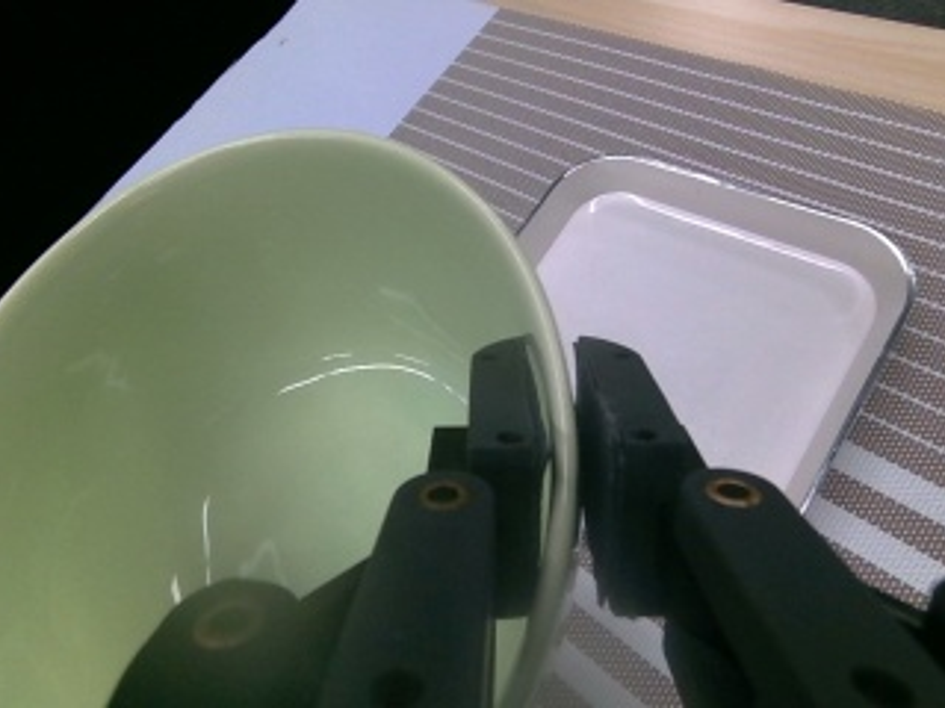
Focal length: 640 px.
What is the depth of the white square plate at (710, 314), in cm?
27.1
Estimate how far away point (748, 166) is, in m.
0.29
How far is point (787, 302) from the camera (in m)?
0.25
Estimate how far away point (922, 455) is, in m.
0.21
